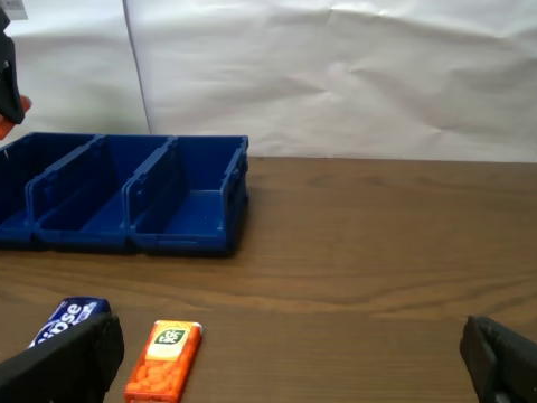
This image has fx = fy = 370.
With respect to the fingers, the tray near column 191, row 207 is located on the left.
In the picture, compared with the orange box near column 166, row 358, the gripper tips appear higher.
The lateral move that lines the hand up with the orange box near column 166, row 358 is 3.8 inches left.
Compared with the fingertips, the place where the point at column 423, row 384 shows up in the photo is lower.
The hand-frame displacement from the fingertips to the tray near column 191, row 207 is 5.5 inches left, 6.0 inches down and 13.2 inches forward.
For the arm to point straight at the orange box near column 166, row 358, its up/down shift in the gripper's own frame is 5.9 inches down.
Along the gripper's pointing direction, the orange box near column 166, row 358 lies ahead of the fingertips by 4.1 inches.
